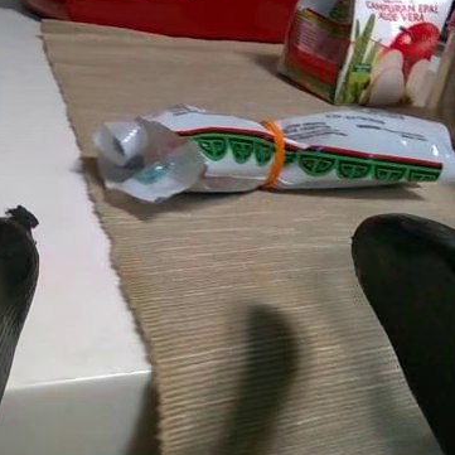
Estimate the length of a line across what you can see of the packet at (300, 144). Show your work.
Actual span ≈ 14.1 cm
Opposite edges: (98, 158), (448, 134)
Span in the image = √((448 - 98)² + (158 - 134)²) = 351 px
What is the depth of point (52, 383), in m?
0.12
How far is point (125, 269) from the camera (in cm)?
15.0
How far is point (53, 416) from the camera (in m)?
0.12
